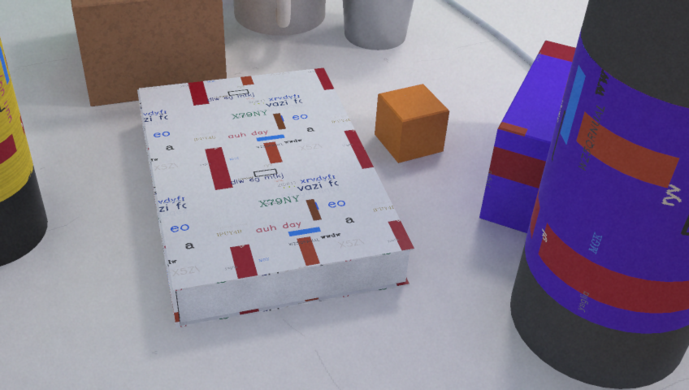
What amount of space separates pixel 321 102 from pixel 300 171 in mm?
70

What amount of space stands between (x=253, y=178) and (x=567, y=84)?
0.183 meters

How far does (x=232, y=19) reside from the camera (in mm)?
631

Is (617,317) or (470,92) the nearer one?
(617,317)

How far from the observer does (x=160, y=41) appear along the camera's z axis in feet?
1.694

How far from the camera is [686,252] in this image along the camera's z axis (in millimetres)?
318

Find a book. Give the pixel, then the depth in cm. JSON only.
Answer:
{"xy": [266, 197], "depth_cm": 42.8}

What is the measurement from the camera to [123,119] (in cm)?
52.2

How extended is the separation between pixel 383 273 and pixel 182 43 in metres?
0.217

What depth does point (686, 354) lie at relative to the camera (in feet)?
1.290

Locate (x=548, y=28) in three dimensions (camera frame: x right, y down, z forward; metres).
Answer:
(0.163, -0.133, 0.643)

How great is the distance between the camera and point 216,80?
1.684ft

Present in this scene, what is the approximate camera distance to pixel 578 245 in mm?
337

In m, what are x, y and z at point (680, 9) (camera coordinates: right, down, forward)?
(0.109, -0.060, 0.261)

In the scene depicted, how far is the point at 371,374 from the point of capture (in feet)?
1.231

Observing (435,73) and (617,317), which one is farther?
(435,73)

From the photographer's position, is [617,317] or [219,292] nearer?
[617,317]

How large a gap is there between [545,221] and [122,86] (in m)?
0.304
